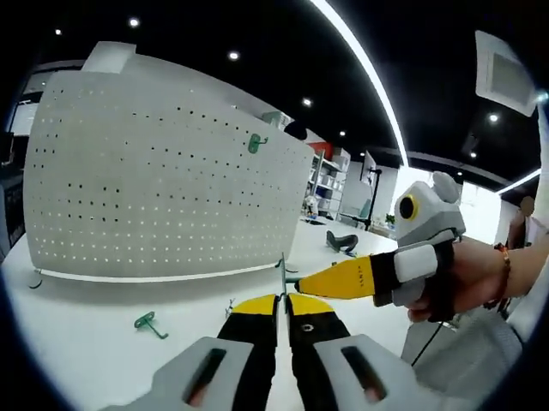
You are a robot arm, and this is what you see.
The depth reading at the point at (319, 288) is 9.5 centimetres.
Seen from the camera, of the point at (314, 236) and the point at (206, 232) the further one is the point at (314, 236).
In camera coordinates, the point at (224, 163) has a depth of 34.2 centimetres.
